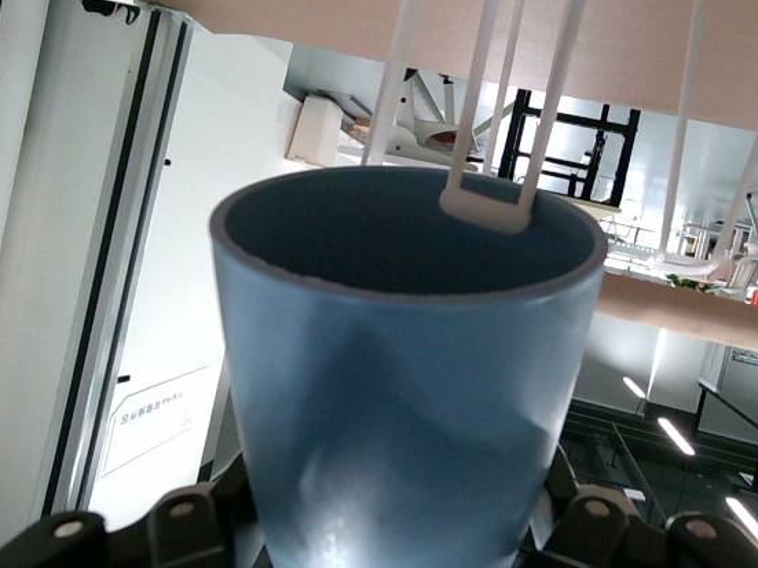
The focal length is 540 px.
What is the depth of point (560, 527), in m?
0.103
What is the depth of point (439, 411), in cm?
9.7
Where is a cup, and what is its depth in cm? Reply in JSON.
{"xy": [403, 362], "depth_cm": 9.2}
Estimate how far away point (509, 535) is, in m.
0.117
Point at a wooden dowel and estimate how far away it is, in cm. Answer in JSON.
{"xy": [738, 311], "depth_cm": 15.0}
